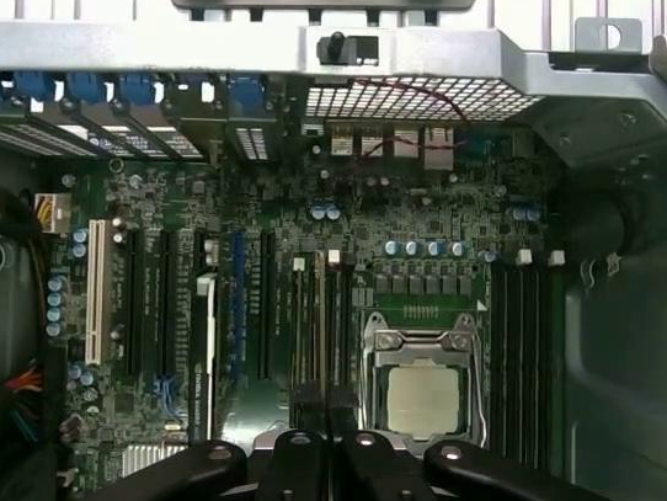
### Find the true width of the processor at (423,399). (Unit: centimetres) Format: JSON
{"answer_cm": 4.4}

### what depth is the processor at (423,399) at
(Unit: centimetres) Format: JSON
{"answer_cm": 29.4}

